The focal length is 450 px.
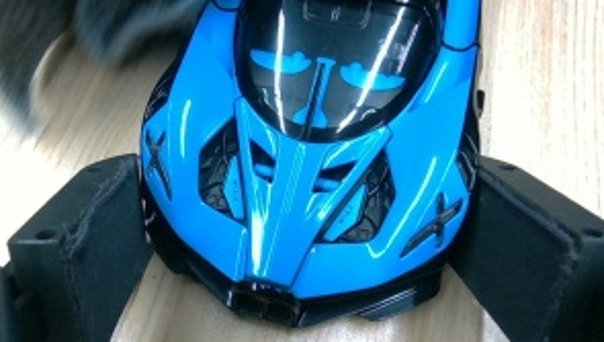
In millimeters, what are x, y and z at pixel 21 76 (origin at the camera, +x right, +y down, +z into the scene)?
(-71, -24, 108)

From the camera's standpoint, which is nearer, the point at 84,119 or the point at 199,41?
the point at 199,41

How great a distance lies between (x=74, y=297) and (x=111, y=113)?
67 mm

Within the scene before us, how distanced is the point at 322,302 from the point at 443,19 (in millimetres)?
62

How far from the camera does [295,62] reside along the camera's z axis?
92 mm

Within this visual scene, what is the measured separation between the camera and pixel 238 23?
95 mm

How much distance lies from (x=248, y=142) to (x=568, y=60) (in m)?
0.105

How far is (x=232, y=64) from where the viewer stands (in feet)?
0.300

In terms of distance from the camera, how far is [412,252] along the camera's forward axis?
8.1cm

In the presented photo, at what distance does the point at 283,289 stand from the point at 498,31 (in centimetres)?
10.8

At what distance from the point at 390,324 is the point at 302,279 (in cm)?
3.0

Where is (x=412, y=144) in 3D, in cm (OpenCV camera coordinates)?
(2.1, -0.5, 8.6)

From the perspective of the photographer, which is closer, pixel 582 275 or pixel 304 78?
pixel 582 275

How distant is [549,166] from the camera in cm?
11.9

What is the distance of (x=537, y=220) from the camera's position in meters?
0.073

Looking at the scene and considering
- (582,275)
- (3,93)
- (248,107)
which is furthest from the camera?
(3,93)

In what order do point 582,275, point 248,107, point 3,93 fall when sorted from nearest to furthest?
point 582,275 → point 248,107 → point 3,93

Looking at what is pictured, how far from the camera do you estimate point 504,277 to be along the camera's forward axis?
0.080 metres

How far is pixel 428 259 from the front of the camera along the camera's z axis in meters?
0.082

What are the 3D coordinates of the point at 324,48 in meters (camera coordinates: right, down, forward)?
(0.004, -0.025, 0.093)

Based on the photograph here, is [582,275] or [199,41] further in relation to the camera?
[199,41]

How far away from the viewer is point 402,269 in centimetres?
8.0
